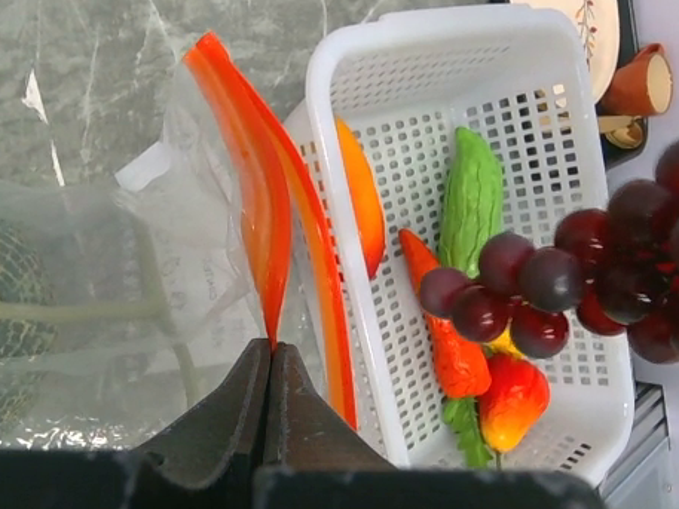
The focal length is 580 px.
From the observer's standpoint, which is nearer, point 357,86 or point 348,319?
point 348,319

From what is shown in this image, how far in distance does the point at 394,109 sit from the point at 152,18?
0.632 ft

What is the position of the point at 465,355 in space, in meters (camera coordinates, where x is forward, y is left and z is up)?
(0.453, -0.097, -0.078)

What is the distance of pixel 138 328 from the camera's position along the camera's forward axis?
336 millimetres

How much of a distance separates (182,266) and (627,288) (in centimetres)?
25.2

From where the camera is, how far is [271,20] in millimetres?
396

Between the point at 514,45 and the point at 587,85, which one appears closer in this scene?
the point at 514,45

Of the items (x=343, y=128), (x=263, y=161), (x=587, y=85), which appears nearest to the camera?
(x=263, y=161)

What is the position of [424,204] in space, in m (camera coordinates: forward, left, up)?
(0.480, -0.068, 0.040)

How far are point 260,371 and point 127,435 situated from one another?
0.821 ft

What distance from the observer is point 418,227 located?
474 millimetres

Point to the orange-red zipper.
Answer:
(257, 208)

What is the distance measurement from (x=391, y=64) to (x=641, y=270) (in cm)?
21.5

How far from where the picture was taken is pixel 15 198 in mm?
291

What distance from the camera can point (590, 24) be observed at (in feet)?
2.12

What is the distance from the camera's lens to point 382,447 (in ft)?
1.05

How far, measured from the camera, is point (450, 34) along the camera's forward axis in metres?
0.35

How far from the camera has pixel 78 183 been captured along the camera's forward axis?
0.31 meters
